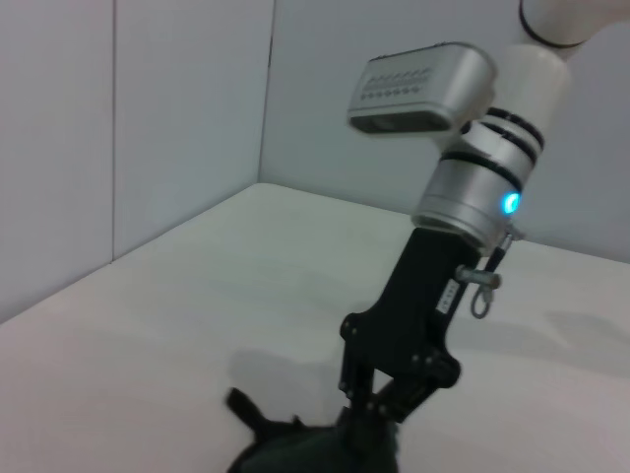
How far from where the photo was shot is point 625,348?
625 mm

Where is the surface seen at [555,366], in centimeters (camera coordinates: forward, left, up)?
(57.6, -23.5, -12.1)

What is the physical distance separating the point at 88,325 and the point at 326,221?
1.326 feet

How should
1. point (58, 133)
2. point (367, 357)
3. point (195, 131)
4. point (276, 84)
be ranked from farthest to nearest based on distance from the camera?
point (276, 84) → point (195, 131) → point (58, 133) → point (367, 357)

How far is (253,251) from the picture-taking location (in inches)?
28.60

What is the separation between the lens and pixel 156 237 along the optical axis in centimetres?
72.5

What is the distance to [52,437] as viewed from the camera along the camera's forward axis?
0.407 metres

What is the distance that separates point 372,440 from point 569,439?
0.728 feet

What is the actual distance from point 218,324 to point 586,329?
39.5 cm

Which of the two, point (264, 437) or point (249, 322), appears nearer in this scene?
point (264, 437)

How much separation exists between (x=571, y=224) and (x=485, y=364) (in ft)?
1.289

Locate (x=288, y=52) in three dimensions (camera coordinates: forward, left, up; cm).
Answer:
(90.5, 2.9, 28.1)

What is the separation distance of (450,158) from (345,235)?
1.477 ft

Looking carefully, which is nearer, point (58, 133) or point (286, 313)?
point (58, 133)

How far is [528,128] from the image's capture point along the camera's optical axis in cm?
35.7

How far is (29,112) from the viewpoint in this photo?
1.616 feet

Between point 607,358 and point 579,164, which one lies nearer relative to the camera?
point 607,358

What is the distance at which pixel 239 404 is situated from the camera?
0.462 metres

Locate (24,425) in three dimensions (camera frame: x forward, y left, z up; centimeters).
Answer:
(41.3, 19.4, -12.7)

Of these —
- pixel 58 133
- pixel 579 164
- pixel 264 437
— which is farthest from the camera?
pixel 579 164

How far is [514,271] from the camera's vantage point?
2.536ft

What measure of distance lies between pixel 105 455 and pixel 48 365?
0.115 m

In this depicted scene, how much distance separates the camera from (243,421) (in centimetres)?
44.6
